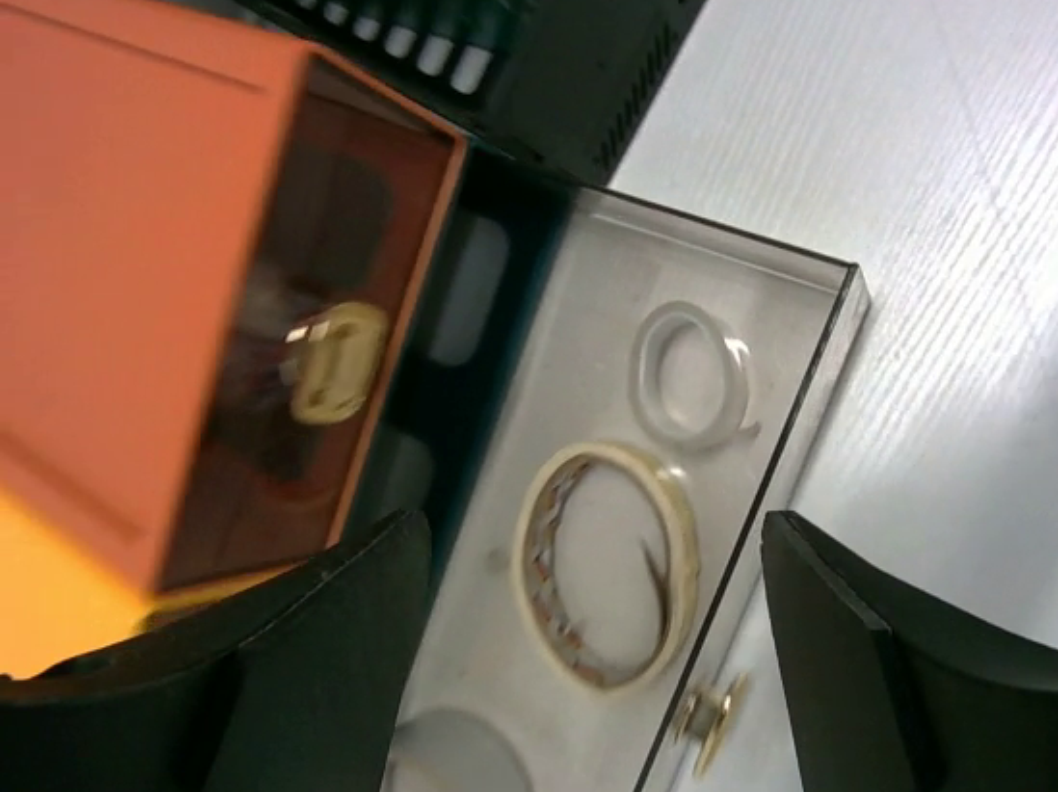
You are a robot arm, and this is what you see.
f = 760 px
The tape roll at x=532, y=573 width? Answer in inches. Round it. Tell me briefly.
It measures about 3 inches.
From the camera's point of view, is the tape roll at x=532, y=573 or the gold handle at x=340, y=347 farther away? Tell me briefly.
I'd go with the tape roll.
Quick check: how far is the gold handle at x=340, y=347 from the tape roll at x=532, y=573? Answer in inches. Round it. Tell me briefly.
5 inches or so.
